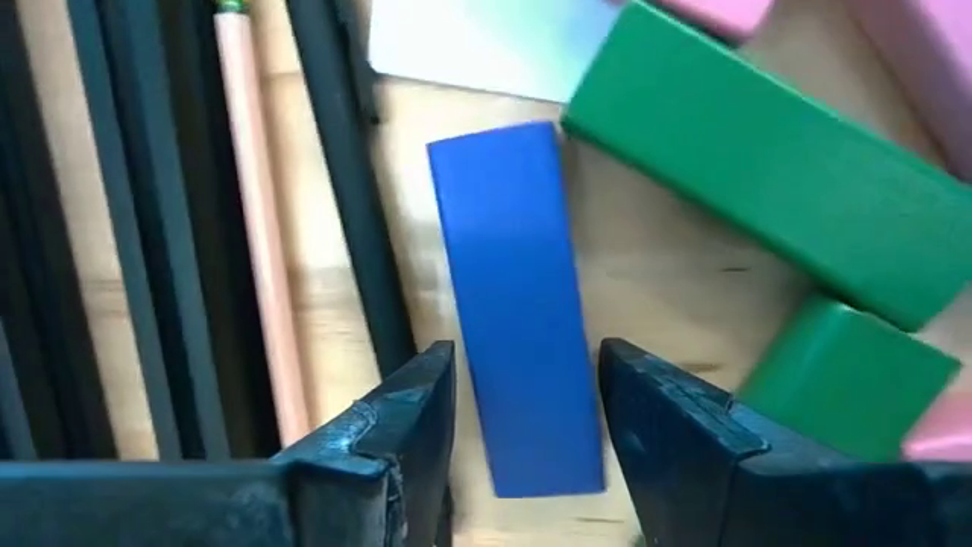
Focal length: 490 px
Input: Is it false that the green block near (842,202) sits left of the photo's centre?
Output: Yes
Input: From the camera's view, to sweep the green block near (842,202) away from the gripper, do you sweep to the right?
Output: Yes
